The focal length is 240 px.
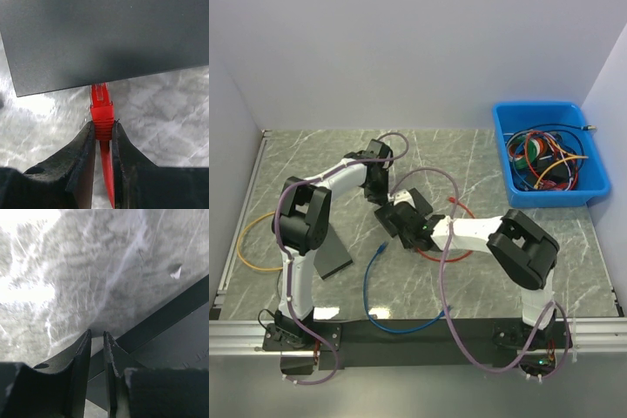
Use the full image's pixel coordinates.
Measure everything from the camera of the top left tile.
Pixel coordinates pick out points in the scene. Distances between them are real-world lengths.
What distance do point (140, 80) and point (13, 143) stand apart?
0.299 feet

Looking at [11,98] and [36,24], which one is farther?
[11,98]

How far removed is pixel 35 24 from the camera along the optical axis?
0.390 feet

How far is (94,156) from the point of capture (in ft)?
0.449

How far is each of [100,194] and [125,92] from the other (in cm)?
7.3

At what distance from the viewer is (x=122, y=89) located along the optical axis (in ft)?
0.484

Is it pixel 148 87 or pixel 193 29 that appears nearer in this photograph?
pixel 193 29

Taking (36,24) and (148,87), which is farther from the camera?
(148,87)

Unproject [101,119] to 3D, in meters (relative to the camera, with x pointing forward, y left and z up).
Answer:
(0.143, 0.002, -0.009)

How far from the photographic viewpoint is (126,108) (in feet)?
0.493

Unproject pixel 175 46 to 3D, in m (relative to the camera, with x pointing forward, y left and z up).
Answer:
(0.122, -0.037, 0.030)

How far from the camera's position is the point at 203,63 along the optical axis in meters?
0.124

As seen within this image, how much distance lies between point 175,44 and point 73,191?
0.090m

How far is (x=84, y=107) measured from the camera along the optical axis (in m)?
0.150

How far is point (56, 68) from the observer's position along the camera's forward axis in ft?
0.410

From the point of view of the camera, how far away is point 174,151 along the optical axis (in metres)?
0.157

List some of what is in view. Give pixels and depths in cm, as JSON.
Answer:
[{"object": "flat black plastic switch", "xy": [143, 16], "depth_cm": 11.8}, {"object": "red moulded network plug", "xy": [100, 106], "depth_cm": 14.2}]
